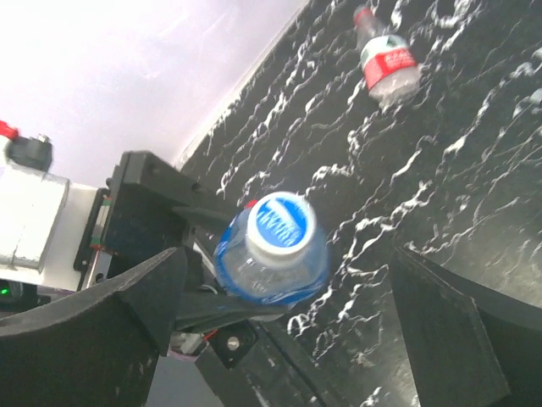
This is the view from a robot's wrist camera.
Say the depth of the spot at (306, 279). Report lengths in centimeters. 19.9 cm.
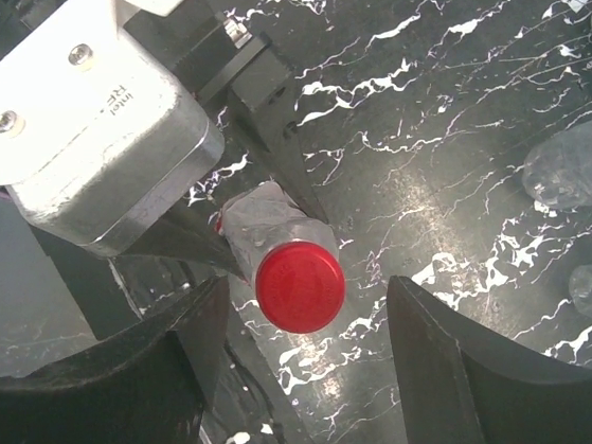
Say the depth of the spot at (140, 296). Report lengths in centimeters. 49.0 cm.
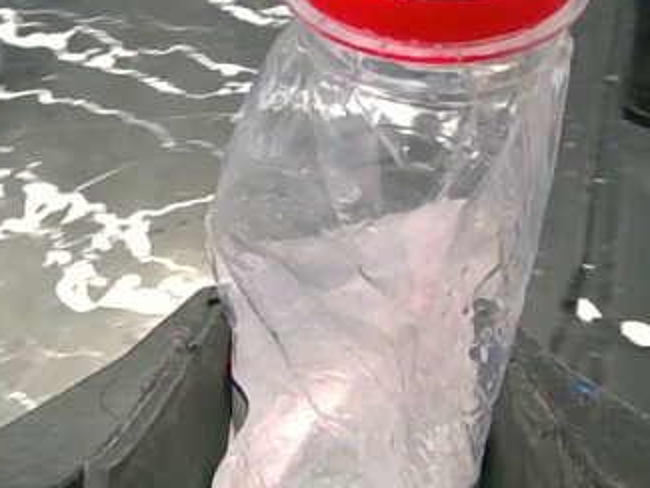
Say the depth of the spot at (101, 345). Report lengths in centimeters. 40.4 cm.
